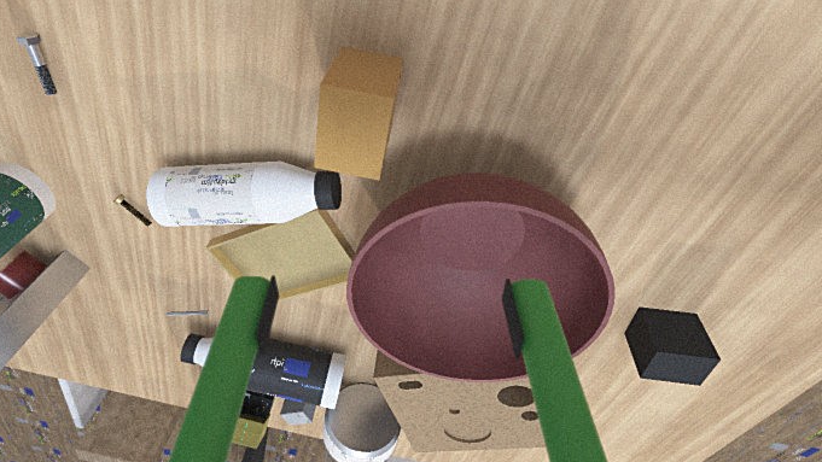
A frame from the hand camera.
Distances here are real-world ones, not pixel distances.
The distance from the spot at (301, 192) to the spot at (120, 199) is 7.2 in.
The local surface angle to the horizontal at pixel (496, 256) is 0 deg.
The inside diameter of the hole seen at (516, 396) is 1.4 in.
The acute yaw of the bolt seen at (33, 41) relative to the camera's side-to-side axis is 86 deg.
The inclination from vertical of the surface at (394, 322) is 14 deg.
